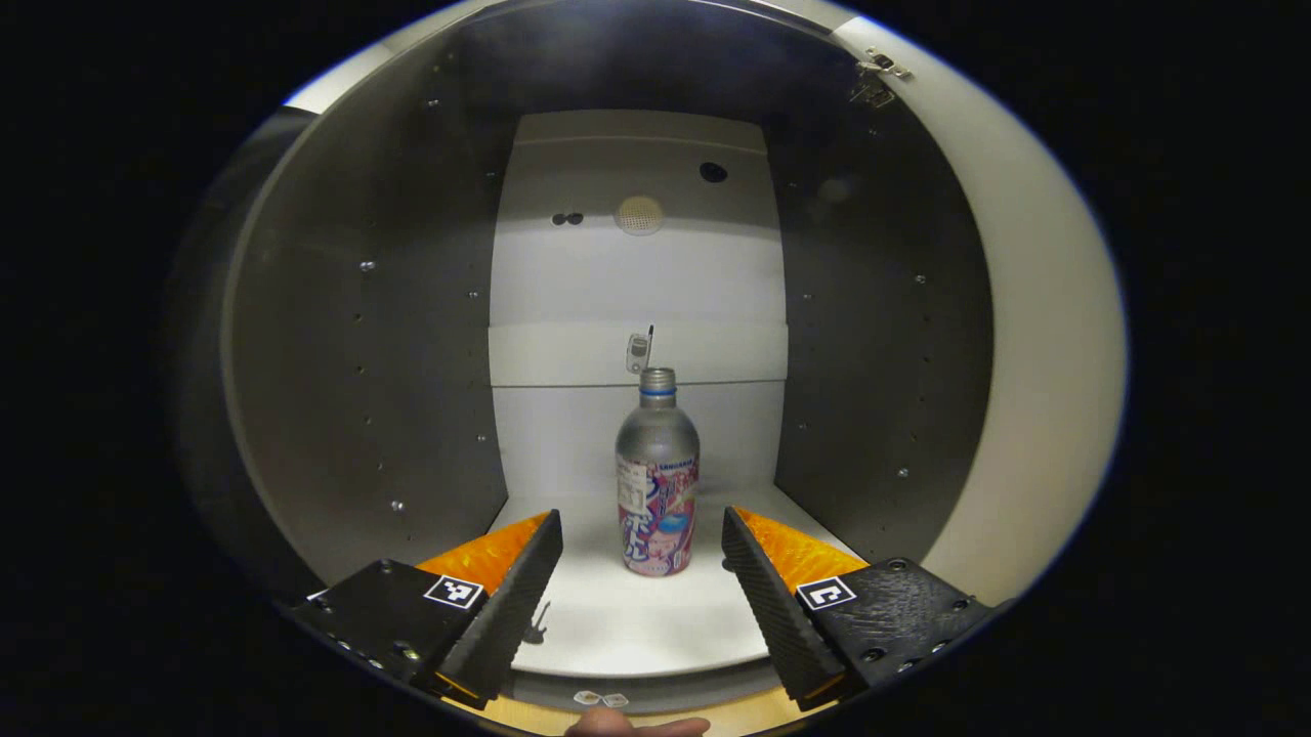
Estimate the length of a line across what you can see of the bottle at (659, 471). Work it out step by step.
Actual size ≈ 5.6 cm
Edge pixels: (616, 471), (699, 471)
Size in the image = 699 - 616 = 83 px
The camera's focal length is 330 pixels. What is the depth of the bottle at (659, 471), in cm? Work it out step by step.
Depth = focal length · actual size / size in the image = 330 · 5.6 / 83 = 22.3 cm
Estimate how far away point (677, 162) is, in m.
0.335
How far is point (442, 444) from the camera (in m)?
0.213
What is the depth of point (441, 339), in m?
0.221
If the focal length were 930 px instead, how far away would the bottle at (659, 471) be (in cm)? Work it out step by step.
Depth = focal length · actual size / size in the image = 930 · 5.6 / 83 = 62.7 cm
